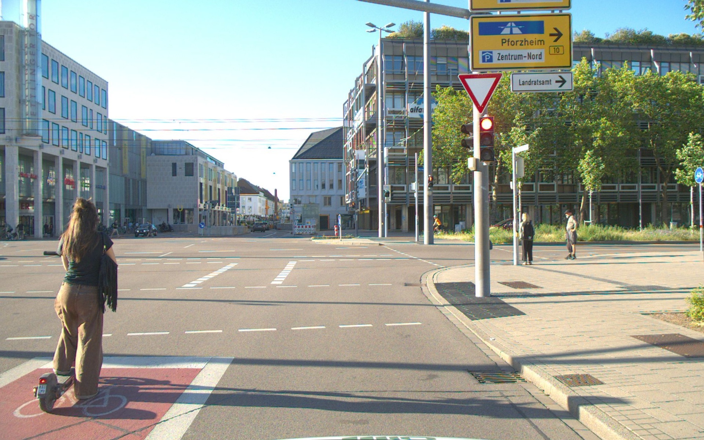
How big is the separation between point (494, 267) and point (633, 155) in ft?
173

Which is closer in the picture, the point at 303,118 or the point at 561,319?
the point at 561,319

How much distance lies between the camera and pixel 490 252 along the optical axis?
24.5 metres

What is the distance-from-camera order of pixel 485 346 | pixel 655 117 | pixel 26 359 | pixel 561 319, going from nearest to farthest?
pixel 26 359 → pixel 485 346 → pixel 561 319 → pixel 655 117

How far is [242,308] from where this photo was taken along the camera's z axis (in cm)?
981

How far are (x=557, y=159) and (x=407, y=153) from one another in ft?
52.3

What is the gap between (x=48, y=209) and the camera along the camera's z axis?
78.6 m

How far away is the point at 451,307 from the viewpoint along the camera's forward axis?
10.1 meters

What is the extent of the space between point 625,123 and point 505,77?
2051 inches

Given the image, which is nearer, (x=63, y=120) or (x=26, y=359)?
(x=26, y=359)

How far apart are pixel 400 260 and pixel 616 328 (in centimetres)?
1284

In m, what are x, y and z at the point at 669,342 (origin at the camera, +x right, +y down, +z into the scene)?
(3.56, 1.37, 6.77)

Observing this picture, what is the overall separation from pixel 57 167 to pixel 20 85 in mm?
11564

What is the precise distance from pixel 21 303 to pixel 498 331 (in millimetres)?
8144

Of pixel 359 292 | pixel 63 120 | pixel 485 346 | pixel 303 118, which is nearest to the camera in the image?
pixel 485 346

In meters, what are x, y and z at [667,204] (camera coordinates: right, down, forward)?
(37.50, -1.44, 71.56)

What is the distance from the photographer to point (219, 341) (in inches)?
288

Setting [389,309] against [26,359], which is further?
[389,309]

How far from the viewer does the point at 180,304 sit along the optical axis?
10.2m

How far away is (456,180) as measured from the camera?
7350 centimetres

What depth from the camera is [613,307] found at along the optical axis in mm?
9355

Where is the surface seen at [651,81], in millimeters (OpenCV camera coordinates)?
(31677, -13827, 63931)

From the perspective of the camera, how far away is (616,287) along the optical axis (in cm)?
1207
